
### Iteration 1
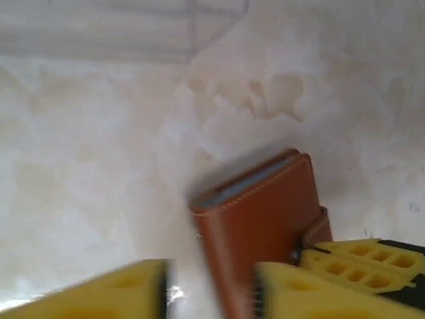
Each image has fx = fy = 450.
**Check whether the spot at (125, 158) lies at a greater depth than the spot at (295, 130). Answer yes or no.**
No

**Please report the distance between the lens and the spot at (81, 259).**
201 mm

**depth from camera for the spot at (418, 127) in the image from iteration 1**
323 mm


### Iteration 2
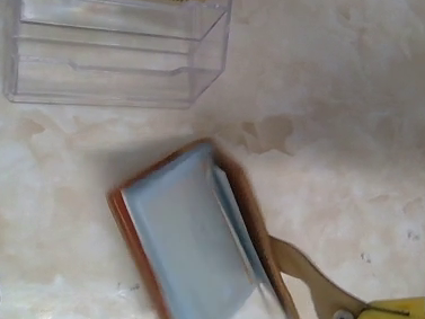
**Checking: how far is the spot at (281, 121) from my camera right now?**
302 mm

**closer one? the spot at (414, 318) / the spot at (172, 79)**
The spot at (414, 318)


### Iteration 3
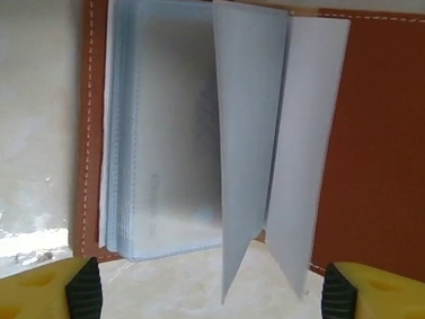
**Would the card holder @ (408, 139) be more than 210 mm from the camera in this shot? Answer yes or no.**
No

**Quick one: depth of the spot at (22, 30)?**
141 mm

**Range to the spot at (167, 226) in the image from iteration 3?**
170 mm

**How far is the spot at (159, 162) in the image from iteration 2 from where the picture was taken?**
267 mm

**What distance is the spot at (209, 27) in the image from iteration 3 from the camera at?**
155 mm

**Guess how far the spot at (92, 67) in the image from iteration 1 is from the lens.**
188 mm

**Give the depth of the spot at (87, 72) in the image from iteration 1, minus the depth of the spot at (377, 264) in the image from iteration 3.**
26 mm

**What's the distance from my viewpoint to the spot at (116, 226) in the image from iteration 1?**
208 mm

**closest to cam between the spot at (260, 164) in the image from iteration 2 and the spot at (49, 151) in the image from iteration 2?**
The spot at (49, 151) in the image from iteration 2

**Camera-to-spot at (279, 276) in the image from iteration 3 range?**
228 mm

